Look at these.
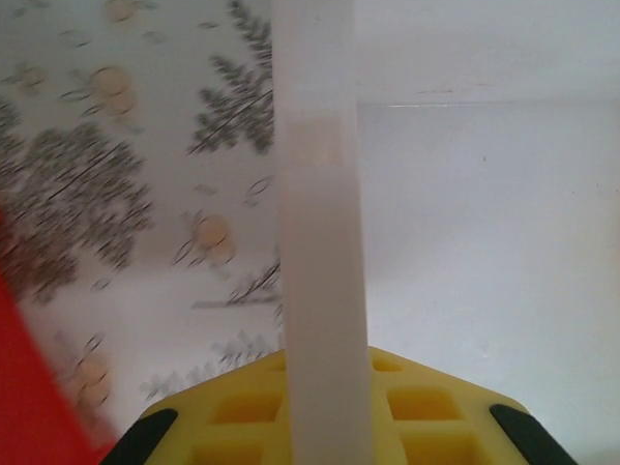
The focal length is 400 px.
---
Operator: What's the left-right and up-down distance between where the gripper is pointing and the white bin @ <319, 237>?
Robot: left 0.3 cm, up 4.5 cm
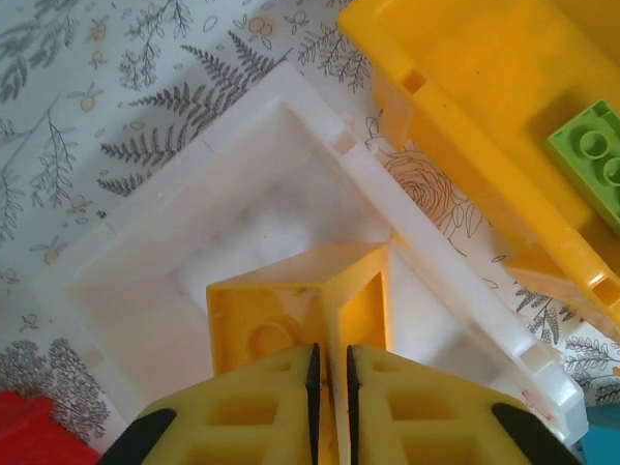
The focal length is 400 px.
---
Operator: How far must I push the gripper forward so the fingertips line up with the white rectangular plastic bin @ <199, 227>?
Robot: 9.4 cm
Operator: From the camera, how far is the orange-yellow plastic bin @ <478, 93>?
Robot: 20.2 cm
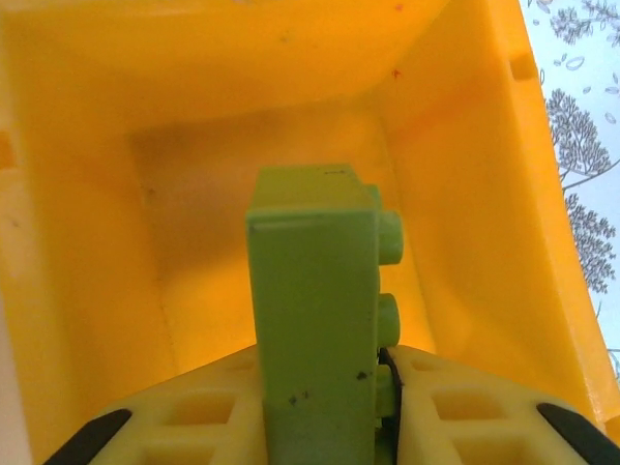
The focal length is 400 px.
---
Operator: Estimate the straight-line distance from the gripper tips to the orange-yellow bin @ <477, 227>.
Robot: 5.7 cm
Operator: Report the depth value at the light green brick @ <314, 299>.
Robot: 6.0 cm
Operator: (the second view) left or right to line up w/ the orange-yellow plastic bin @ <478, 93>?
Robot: right
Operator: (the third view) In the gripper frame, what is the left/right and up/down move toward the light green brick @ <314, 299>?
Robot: left 0.3 cm, up 3.5 cm
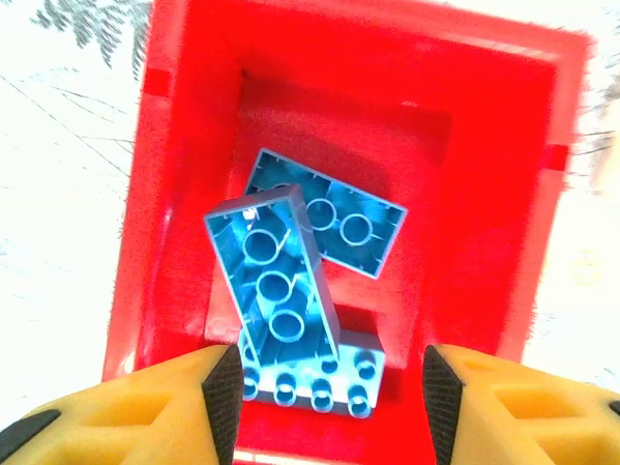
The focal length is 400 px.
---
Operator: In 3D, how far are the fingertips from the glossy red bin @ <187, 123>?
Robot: 8.1 cm
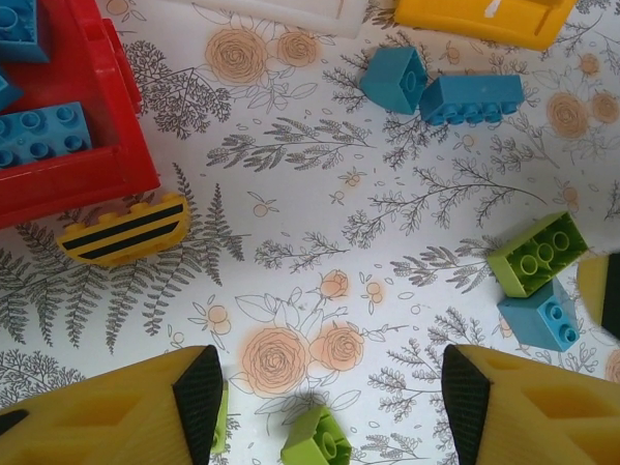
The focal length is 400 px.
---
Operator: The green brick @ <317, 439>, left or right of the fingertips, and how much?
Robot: left 0.7 cm
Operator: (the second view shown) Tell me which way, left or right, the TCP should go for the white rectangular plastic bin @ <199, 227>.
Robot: left
